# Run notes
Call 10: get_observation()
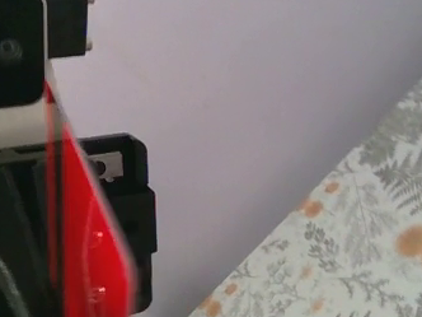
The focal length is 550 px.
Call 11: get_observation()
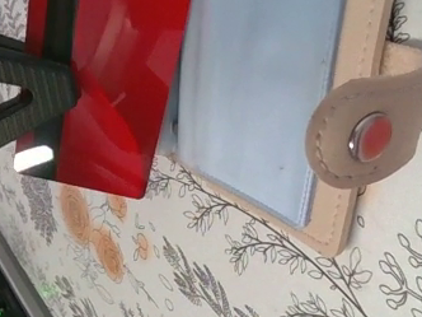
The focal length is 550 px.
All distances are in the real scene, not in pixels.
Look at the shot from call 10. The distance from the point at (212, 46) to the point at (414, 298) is 397 mm.
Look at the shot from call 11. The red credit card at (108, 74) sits 193 mm from the camera.
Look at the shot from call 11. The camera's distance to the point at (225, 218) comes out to 209 mm.
